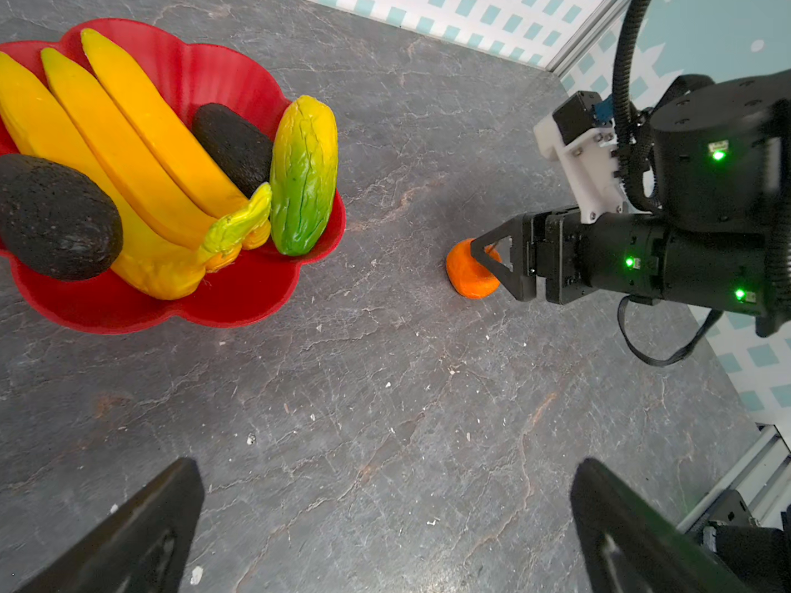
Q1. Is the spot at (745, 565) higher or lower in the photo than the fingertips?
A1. lower

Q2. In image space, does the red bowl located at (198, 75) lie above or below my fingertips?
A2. above

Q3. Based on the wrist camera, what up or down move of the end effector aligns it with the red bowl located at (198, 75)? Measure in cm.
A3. 8 centimeters up

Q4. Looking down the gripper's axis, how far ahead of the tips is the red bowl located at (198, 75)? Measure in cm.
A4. 31 centimeters

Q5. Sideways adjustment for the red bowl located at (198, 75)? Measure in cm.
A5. 16 centimeters left

